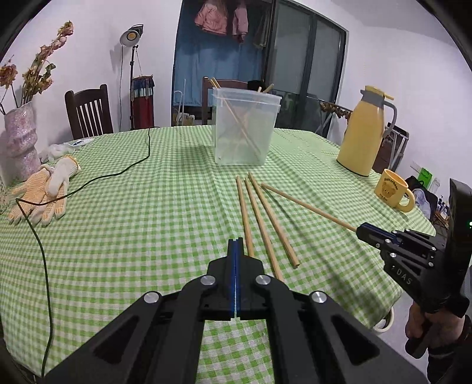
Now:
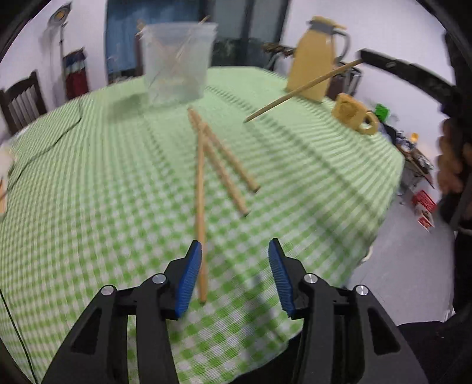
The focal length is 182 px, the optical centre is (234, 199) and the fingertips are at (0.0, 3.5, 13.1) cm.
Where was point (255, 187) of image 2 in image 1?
[296, 263]
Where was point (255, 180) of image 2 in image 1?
[297, 257]
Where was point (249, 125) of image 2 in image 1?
[300, 202]
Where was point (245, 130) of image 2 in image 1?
[295, 207]
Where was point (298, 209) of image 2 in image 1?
[326, 285]
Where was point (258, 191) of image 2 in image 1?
[297, 267]
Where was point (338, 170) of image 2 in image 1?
[367, 252]
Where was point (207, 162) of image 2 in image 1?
[260, 234]
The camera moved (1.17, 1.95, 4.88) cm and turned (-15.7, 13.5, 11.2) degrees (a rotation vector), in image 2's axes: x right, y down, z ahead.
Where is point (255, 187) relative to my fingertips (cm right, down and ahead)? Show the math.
Match in image 1: (296, 263)
Lens distortion: too large to triangulate
Depth by eye ≈ 19.2 cm
Right of the camera = (x - centre x) · depth / focal length = (255 - 234) · 19.2 / 182 = 2.2 cm
Down from the camera = (y - centre y) · depth / focal length = (187 - 199) · 19.2 / 182 = -1.3 cm
From the fingertips = (right, down, depth) - fingertips = (2.2, -1.3, 19.2) - (0.0, 3.5, 13.1) = (2.2, -4.8, 6.1) cm
Would closing now pinch that exact spot? no
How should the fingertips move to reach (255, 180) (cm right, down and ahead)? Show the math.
Match in image 1: (297, 257)
Lens distortion: too large to triangulate
Depth by eye ≈ 20.0 cm
Right of the camera = (x - centre x) · depth / focal length = (255 - 234) · 20.0 / 182 = 2.3 cm
Down from the camera = (y - centre y) · depth / focal length = (180 - 199) · 20.0 / 182 = -2.1 cm
From the fingertips = (right, down, depth) - fingertips = (2.3, -2.1, 20.0) - (0.0, 3.5, 13.1) = (2.3, -5.6, 6.9) cm
Would closing now pinch that exact spot? no
